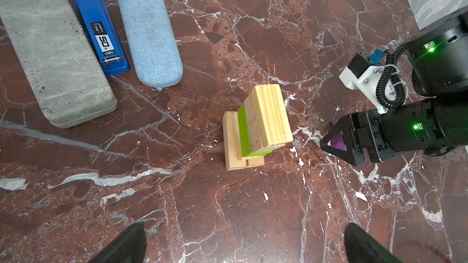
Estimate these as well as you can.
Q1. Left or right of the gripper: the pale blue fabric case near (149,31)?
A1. left

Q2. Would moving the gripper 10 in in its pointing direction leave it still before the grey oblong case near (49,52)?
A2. no

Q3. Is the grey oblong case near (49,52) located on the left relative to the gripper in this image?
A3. yes

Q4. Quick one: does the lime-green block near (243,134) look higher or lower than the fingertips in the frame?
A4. higher

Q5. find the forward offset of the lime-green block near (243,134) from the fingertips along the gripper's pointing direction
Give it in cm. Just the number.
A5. 15.4

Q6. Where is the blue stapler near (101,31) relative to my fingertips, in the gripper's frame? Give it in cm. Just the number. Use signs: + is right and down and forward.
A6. -17.5, -7.4, 20.4

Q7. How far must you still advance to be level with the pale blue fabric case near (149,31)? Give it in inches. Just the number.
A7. 9.0

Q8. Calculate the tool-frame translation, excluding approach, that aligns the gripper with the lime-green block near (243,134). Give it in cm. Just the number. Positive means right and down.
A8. -0.1, 3.4

